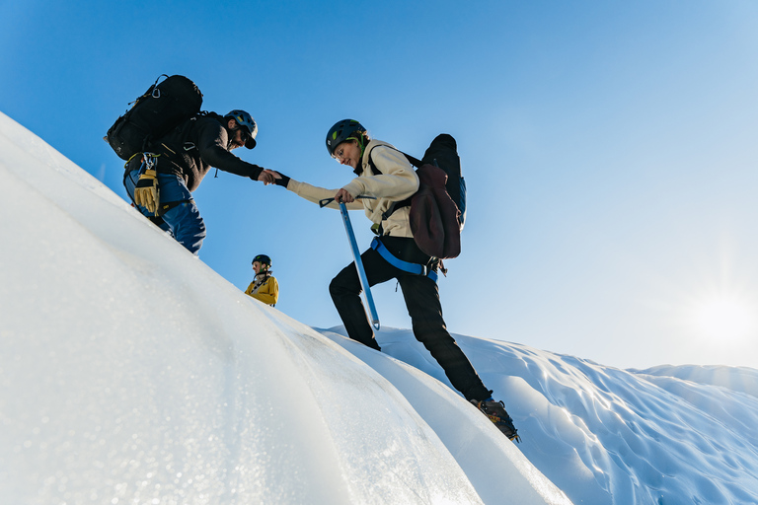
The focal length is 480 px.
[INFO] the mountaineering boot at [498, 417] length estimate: 26 centimeters
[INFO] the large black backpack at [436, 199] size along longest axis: 57 centimeters
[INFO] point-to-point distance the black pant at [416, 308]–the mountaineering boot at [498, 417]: 60 centimeters
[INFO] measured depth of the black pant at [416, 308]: 226 centimeters
